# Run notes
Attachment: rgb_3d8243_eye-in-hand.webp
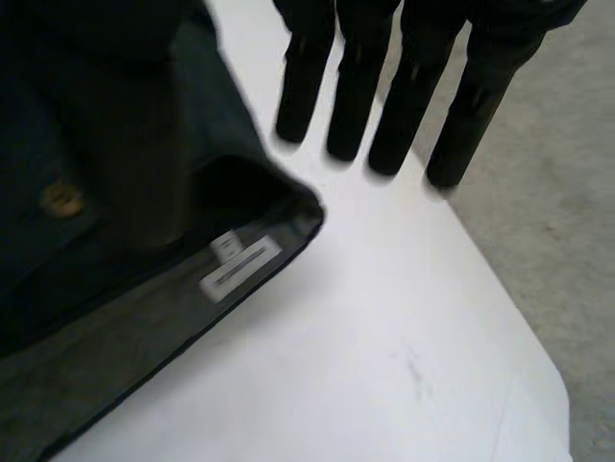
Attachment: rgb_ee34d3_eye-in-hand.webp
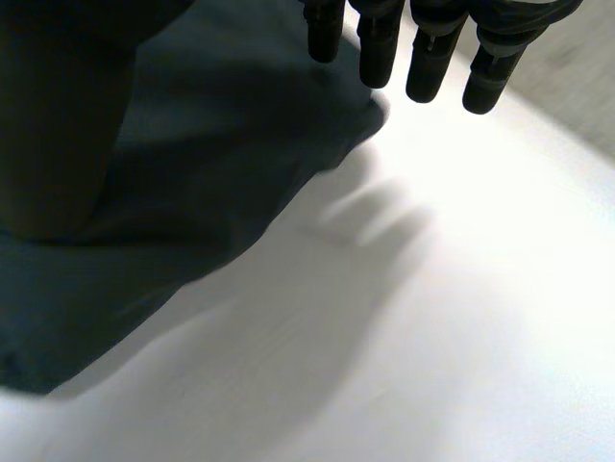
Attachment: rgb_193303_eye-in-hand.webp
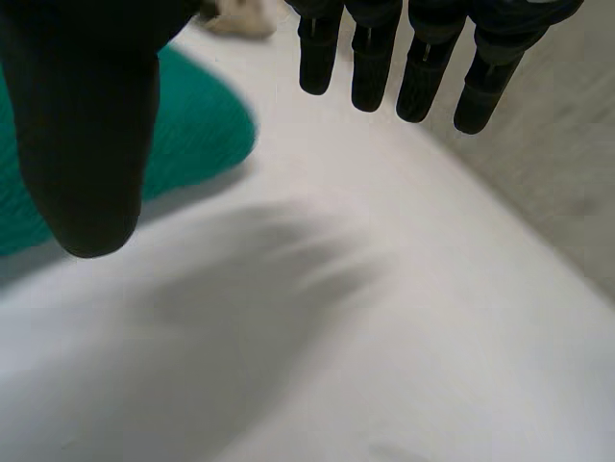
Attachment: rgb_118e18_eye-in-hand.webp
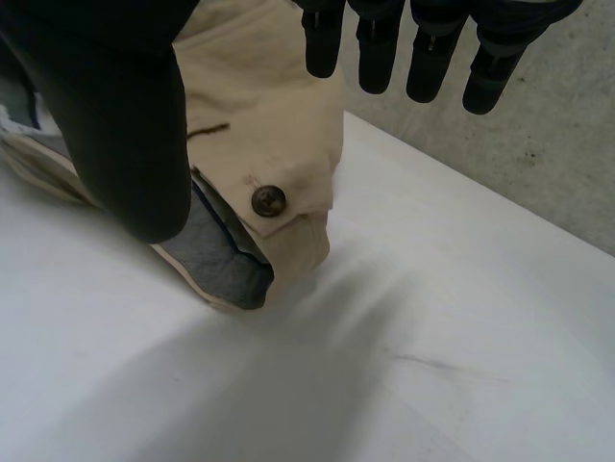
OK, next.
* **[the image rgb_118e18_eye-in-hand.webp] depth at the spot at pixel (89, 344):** 15.6 centimetres
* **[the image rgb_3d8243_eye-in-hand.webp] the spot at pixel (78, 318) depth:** 17.5 centimetres
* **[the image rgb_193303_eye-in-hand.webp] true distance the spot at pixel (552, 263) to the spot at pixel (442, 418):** 38.7 centimetres
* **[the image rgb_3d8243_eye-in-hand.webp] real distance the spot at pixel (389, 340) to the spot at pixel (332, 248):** 9.6 centimetres
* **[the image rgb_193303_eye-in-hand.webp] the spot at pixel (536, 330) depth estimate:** 32.5 centimetres
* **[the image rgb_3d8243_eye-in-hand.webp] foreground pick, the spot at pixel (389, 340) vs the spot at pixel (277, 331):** the spot at pixel (277, 331)
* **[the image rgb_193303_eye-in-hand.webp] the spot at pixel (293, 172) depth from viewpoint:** 29.8 centimetres
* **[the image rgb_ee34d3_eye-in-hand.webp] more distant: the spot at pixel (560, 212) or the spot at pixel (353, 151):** the spot at pixel (560, 212)
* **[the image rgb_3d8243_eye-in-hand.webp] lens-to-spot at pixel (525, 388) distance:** 48.6 centimetres
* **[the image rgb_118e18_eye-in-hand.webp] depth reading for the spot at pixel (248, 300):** 19.5 centimetres
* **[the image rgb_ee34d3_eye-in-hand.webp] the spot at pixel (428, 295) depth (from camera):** 19.5 centimetres
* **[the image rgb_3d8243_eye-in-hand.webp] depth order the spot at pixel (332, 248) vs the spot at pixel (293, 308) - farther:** the spot at pixel (332, 248)
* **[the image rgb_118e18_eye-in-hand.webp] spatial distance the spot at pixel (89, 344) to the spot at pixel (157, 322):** 2.9 centimetres
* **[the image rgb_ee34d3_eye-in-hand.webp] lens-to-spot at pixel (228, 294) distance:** 15.2 centimetres
